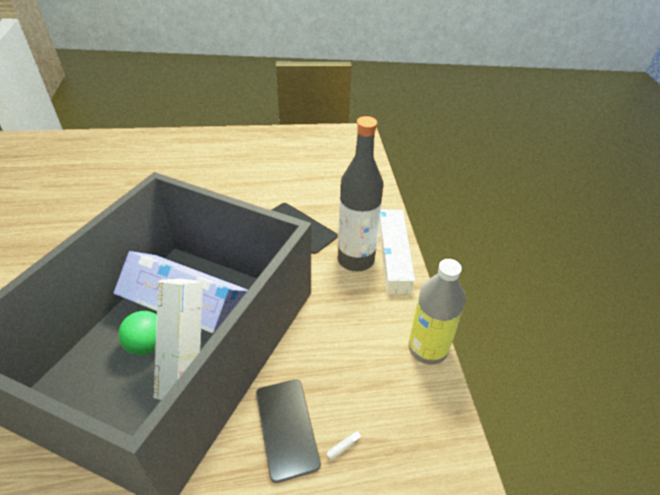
So how far away from us is the ball located at (138, 333) in this picture? Reply in plain English.
Answer:
It's roughly 75.8 cm from the lens.
So how far away from us is the plug located at (343, 446) in this picture? Reply in plain English.
Answer:
It's roughly 68.3 cm from the lens.
So how far away from us is the box located at (154, 269) in this picture? Reply in plain English.
Answer:
It's roughly 81.0 cm from the lens.
So how far away from us is the phone located at (287, 431) in this picture? Reply in plain English.
Answer:
It's roughly 70.4 cm from the lens.
So how far away from us is pixel (499, 357) in this picture? Reply in plain English.
Answer:
It's roughly 180.0 cm from the lens.
